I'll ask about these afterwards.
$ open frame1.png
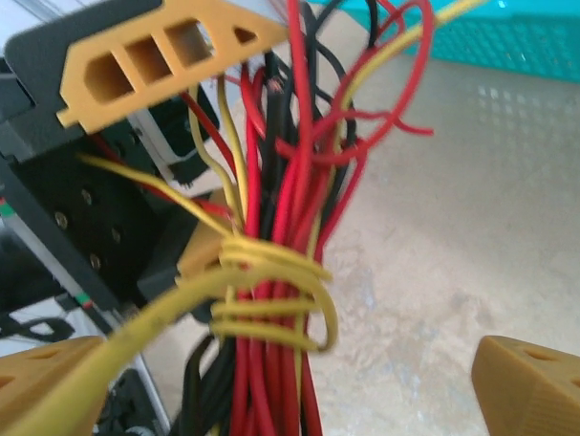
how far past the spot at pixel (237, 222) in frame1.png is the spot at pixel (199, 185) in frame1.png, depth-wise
384 mm.

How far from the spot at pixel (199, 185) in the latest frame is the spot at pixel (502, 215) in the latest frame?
348 mm.

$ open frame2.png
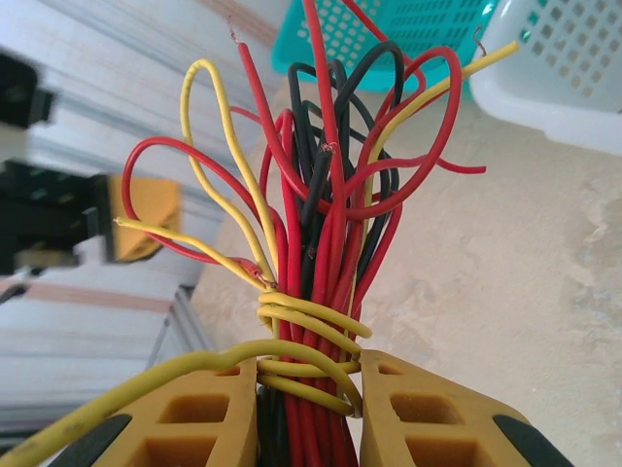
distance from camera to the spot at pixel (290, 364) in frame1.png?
82 mm.

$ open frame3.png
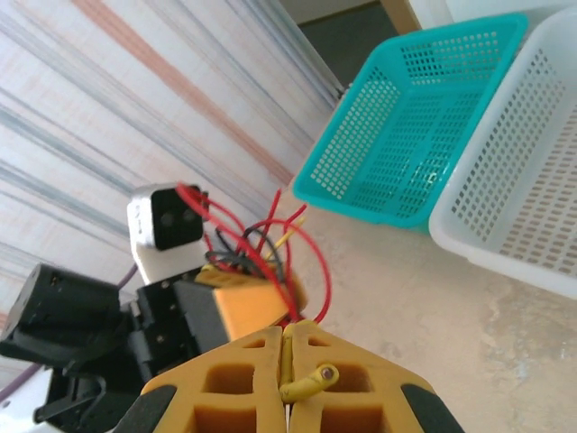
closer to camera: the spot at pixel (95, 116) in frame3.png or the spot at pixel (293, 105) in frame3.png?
The spot at pixel (95, 116) in frame3.png.

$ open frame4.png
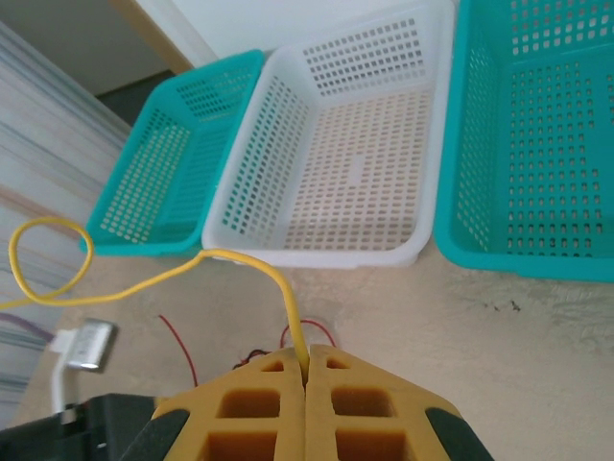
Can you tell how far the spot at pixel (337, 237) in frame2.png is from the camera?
95 mm.

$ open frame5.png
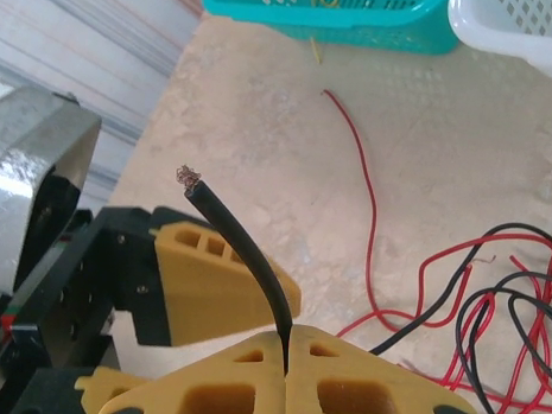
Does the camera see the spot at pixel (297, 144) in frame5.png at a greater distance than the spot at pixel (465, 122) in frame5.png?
Yes.

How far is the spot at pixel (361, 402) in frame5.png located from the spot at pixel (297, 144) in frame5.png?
404 mm.

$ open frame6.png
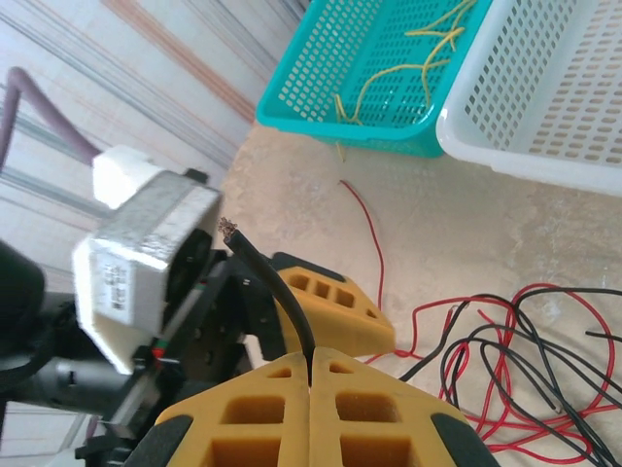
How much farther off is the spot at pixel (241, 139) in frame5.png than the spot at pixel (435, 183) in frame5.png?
148 mm.

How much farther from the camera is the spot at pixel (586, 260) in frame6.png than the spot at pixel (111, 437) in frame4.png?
66 mm.

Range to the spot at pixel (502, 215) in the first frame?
259 mm.

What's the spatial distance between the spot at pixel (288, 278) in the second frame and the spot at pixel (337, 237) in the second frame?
16 mm.

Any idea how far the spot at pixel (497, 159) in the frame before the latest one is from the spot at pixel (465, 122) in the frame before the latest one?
42 mm.

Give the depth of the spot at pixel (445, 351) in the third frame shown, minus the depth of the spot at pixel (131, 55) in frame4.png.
-2394 mm.

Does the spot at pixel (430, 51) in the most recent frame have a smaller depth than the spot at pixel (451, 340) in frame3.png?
No.

